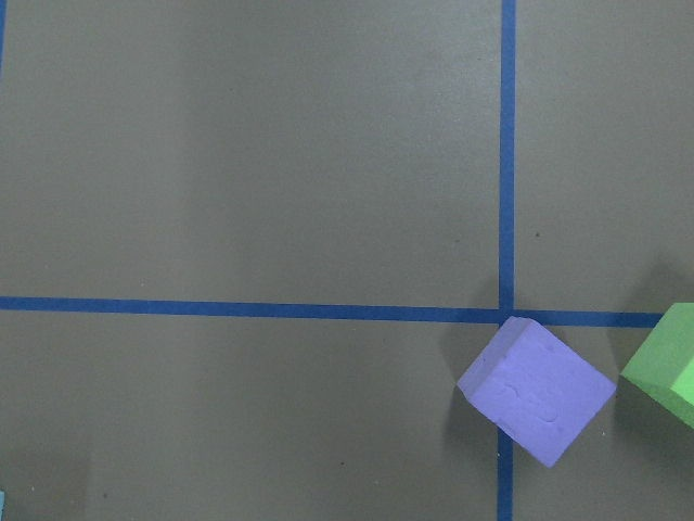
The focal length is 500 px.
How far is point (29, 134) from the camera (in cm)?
38.8
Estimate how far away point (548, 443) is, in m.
0.28
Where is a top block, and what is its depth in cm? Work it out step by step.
Pixel: (526, 382)
Edge pixels: (502, 427), (567, 347)
Size in the image = √((567 - 502)² + (427 - 347)²) = 103 px
Real size ≈ 5.9 cm
Depth = focal length · real size / size in the image = 500 · 5.9 / 103 = 28.6 cm
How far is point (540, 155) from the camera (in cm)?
35.2
